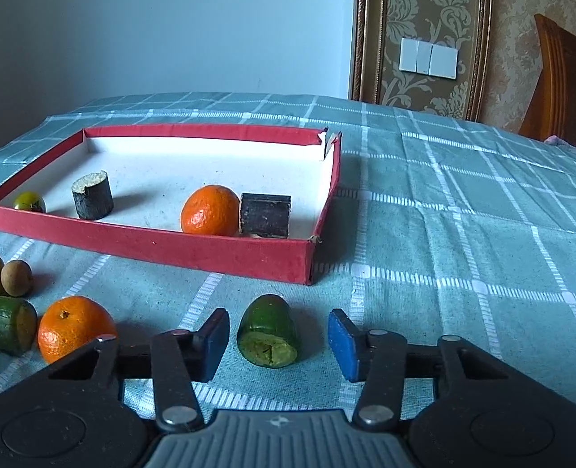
<question>how far away is pixel (334,393) from the camera in this shot
Report lengths in centimeters. A rough figure will do. Tell me briefly.</question>
<answer>Roughly 15 cm from the viewpoint.</answer>
<question>I'd like the distance from the camera to pixel (18,365). Report lengths in centimeters. A rough figure will do. Tell me briefly.</question>
<answer>Its depth is about 14 cm.</answer>
<question>What's the 3D distance pixel (69,170) to pixel (268,368)? Report lengths in centimeters. A rough figure will do. Tell me briefly.</question>
<answer>About 34 cm, straight-line.</answer>
<question>Estimate the camera's range to pixel (283,453). Report lengths in centimeters. A rough figure will do. Tell me briefly.</question>
<answer>Approximately 5 cm.</answer>
<question>How far is pixel (317,100) from where the picture was taken? Report lengths in centimeters. A rough figure will do. Tell me briefly.</question>
<answer>Around 59 cm.</answer>
